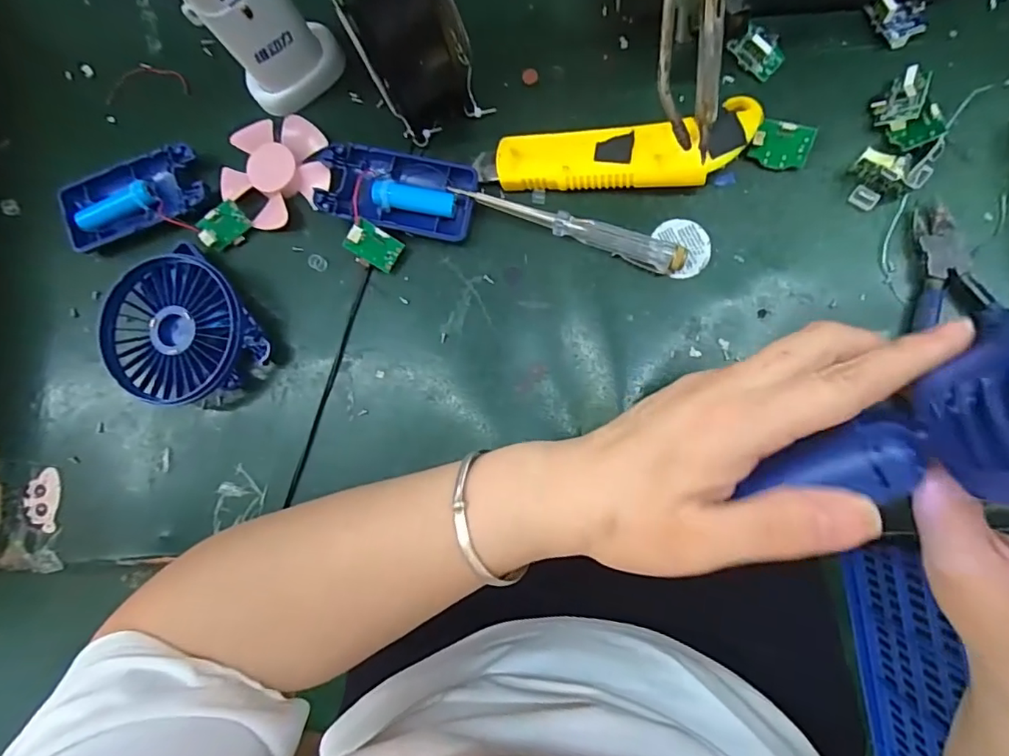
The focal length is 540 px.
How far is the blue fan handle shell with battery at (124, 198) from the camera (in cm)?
35.3
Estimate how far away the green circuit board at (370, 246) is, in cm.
32.2
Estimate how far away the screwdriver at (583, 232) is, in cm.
31.3
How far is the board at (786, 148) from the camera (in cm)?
30.0
